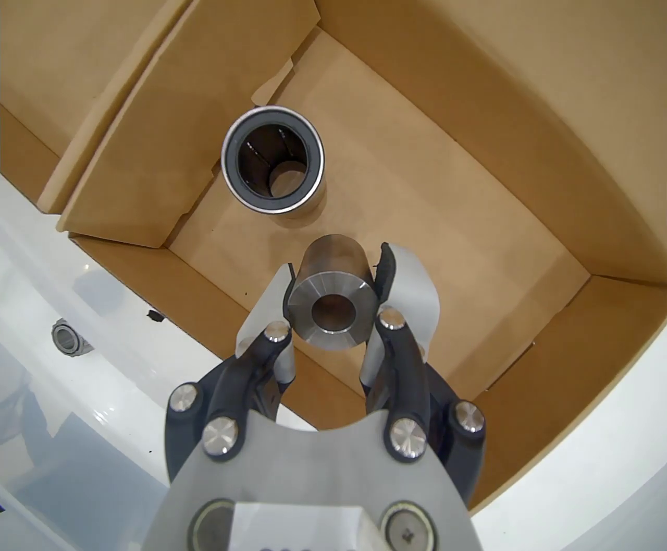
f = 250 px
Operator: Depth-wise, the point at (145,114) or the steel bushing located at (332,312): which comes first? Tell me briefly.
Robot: The steel bushing located at (332,312) is the nearer one.
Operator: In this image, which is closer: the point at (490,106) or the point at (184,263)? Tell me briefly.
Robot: The point at (490,106), it seems.
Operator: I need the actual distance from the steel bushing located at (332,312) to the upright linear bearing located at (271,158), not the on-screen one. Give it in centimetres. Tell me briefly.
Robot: Best guess: 11.1 centimeters.
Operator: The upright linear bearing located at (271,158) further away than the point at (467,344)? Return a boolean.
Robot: false
